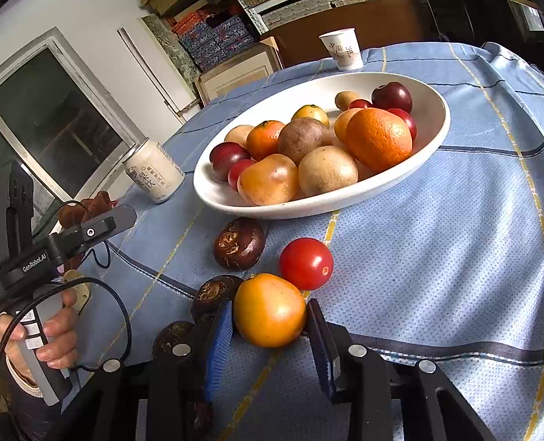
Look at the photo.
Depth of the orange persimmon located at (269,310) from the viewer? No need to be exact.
11 cm
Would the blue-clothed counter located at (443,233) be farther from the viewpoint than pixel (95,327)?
Nope
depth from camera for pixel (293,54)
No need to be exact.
110 cm
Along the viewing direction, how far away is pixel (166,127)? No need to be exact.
139 cm
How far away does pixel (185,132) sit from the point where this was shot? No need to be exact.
56 cm
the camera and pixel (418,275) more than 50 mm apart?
Yep
